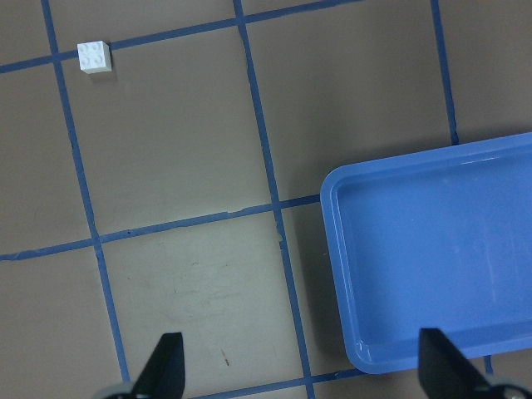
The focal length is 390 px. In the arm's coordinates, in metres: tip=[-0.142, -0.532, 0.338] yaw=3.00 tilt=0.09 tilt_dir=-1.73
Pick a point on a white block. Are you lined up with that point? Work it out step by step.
White block: at (95, 58)
Going straight down, the gripper lands at: (280, 239)
Offset right in the image ≈ -0.222 m
Offset up in the image ≈ 0.230 m
Image right, in the arm's axes = (cos(yaw), sin(yaw)) = (cos(3.00), sin(3.00)) = (-0.990, 0.141)
Image up, in the arm's axes = (-sin(yaw), cos(yaw)) = (-0.141, -0.990)
Move = offset right × image right + offset up × image up = -0.222 × (-0.990, 0.141) + 0.230 × (-0.141, -0.990) = (0.187, -0.259) m
Target = tip + move = (-0.142, -0.532) + (0.187, -0.259) = (0.045, -0.791) m
Length of the move = √(0.187² + (-0.259)²) = 0.319 m
Lined up (within 0.02 m)? 0.319 ≥ 0.02, so no
